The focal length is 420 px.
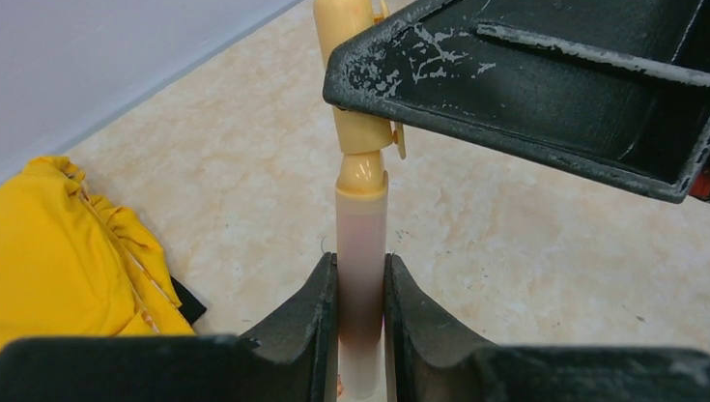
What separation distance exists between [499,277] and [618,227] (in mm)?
143

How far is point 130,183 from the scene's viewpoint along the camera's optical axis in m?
0.49

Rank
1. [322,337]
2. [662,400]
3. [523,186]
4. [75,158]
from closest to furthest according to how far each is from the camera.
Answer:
[662,400]
[322,337]
[523,186]
[75,158]

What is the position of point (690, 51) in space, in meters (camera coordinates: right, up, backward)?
(0.069, 0.031, -0.084)

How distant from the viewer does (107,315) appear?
353mm

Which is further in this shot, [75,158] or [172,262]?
[75,158]

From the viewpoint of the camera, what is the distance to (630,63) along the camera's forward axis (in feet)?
0.28

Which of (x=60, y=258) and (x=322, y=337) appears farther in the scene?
(x=60, y=258)

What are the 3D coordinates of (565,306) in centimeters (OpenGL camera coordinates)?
(19.7, -9.9, -38.2)

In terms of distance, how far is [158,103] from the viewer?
56.6cm

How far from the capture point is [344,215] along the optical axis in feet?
0.36

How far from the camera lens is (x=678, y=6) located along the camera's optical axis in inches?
3.33

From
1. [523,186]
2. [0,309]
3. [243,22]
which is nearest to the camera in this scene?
[0,309]

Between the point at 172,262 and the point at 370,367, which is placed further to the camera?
the point at 172,262

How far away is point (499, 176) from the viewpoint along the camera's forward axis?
0.47m

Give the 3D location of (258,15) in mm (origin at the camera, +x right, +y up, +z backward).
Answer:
(-153, 294, -670)

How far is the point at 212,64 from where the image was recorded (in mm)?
607

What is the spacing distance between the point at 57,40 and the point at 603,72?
586 mm

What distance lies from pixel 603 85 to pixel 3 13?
1.883 feet

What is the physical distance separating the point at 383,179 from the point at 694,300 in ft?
1.39

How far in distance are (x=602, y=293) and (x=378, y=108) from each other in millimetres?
386

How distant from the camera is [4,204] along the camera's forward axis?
16.43 inches

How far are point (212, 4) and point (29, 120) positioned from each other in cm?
28.2
